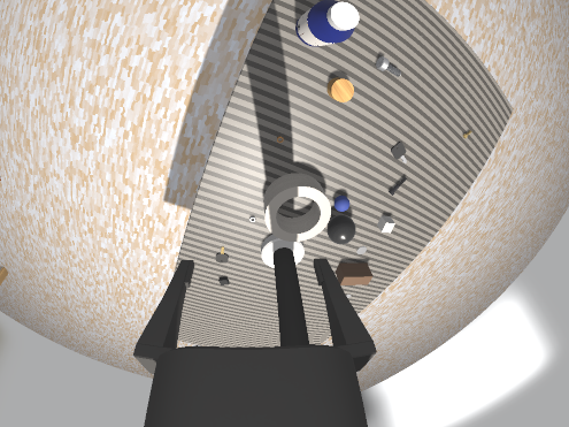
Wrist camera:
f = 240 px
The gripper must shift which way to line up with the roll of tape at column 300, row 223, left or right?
Right

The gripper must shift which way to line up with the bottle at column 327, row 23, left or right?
Right

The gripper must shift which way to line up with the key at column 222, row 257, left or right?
Left

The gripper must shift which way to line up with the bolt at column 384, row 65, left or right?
Right

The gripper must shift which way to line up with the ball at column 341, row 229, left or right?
Right

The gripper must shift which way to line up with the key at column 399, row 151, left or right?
Right

